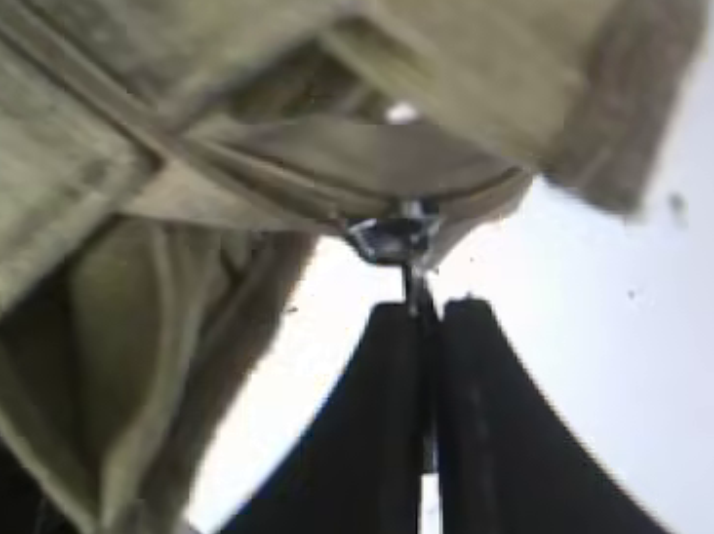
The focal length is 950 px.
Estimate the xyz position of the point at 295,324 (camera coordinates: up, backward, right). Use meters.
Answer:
(-0.018, -0.308, -0.019)

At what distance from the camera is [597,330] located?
28.9cm

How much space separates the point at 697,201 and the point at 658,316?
1.47 inches

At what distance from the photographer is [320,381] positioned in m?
0.313

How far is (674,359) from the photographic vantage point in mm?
287

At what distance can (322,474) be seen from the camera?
8.3 centimetres

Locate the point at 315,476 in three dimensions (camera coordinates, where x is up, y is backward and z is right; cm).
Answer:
(-1.7, -8.3, -0.3)

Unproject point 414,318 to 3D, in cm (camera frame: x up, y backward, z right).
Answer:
(-0.6, -11.3, 0.7)

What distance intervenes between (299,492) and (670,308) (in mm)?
225

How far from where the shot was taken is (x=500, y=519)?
0.075 meters

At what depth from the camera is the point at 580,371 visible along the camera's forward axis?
0.965 ft

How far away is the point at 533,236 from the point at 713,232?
0.052 m

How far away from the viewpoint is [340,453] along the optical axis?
0.086m

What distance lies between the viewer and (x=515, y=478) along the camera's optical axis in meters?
0.081

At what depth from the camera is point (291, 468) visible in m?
0.085
